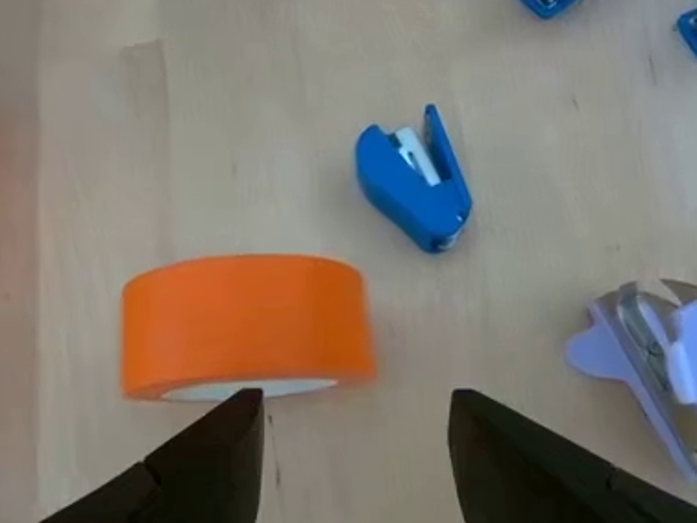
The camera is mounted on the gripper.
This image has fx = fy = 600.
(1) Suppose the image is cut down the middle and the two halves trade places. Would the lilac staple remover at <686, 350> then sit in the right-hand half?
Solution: no
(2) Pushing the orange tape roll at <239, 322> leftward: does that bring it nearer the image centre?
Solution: no
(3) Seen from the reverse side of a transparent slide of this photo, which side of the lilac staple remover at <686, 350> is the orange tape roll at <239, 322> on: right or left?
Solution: right
